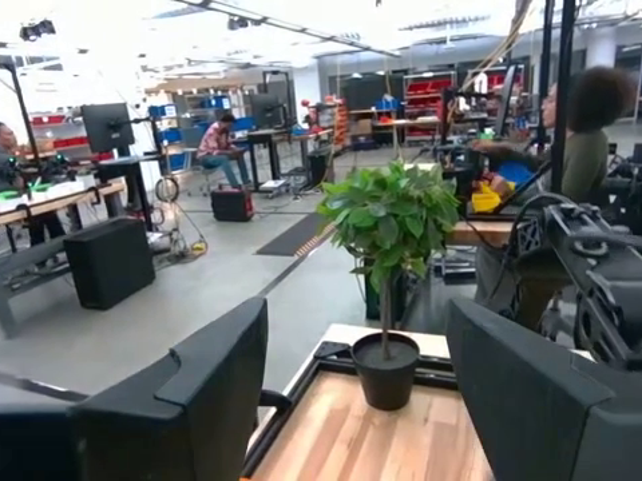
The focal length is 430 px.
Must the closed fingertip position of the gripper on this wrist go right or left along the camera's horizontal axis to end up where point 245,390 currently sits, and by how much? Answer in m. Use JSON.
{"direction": "left", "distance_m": 0.026}

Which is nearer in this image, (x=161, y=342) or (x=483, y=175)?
(x=483, y=175)

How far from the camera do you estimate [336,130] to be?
5424 millimetres

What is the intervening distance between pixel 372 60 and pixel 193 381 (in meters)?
5.802

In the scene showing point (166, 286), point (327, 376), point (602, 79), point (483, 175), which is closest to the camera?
point (327, 376)

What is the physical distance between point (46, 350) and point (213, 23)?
13.376 feet

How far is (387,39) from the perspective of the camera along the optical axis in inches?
204.71

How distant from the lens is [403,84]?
5351 millimetres

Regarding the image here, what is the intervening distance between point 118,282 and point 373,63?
392.0 centimetres

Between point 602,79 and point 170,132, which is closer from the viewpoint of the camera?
point 602,79

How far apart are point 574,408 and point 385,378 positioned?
703mm

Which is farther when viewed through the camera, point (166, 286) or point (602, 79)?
point (166, 286)

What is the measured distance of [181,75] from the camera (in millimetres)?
5306

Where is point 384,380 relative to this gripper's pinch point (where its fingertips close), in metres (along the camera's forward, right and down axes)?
(0.620, 0.097, 0.217)

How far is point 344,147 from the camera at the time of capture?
18.293ft

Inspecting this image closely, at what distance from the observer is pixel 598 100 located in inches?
56.85

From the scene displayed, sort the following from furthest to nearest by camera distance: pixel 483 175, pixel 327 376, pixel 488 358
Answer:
pixel 483 175
pixel 327 376
pixel 488 358

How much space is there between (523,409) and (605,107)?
1.731 meters

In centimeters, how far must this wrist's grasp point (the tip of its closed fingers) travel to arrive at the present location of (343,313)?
285.9

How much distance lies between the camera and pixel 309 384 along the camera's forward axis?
0.851 metres

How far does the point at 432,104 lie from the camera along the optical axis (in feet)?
17.591

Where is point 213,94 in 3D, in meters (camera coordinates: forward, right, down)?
(5.406, -1.342, -1.825)

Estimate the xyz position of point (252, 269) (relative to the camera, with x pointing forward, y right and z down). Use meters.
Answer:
(3.864, -0.613, 0.256)

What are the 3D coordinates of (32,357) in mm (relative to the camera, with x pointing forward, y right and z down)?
(2738, -1835, 746)

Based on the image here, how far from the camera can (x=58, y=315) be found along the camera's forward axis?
3284 millimetres

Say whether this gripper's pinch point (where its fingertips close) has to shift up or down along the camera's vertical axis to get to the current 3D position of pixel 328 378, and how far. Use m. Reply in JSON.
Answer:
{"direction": "down", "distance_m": 0.258}

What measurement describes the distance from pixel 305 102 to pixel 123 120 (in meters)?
2.300
